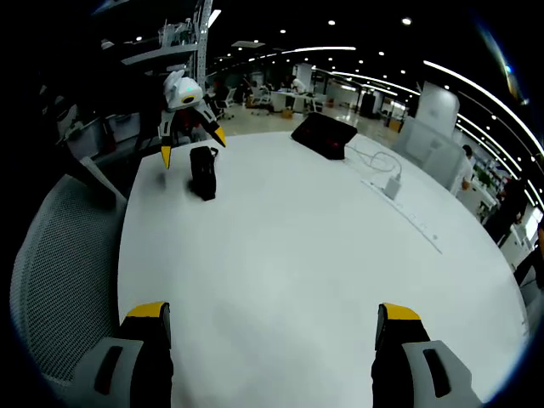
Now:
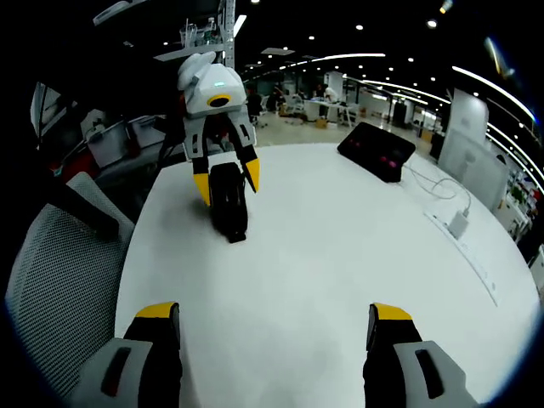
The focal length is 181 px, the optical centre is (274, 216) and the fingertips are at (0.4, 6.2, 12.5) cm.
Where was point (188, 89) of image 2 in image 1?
[169, 94]
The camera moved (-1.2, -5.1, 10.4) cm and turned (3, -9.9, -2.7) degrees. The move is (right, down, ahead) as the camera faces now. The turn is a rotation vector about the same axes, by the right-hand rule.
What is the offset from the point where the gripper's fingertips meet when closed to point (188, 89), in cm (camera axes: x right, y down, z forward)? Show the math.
Same point in image 1: (169, 94)
Lens distortion: too large to triangulate
Estimated depth ≈ 16.3 cm
Right of the camera ≈ -10.6 cm
Down from the camera ≈ -15.7 cm
Offset = (right, down, depth) - fingertips = (-10.6, -15.7, 16.3) - (0.4, 6.2, 12.5) = (-11.0, -21.9, 3.8) cm
Is that point where the fingertips would close? no
